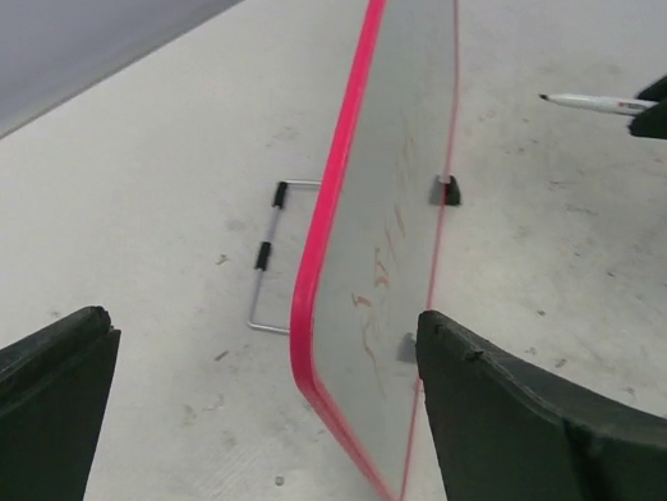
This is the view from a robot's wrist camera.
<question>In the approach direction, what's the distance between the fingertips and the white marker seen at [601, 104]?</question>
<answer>About 210 millimetres, forward only.</answer>
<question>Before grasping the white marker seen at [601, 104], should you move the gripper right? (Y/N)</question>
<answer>Y</answer>
